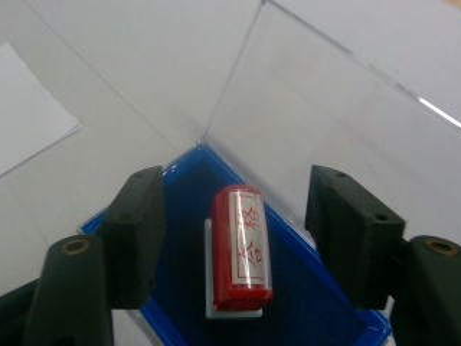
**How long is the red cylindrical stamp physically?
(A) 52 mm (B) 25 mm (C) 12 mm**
(A) 52 mm

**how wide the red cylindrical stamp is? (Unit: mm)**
24 mm

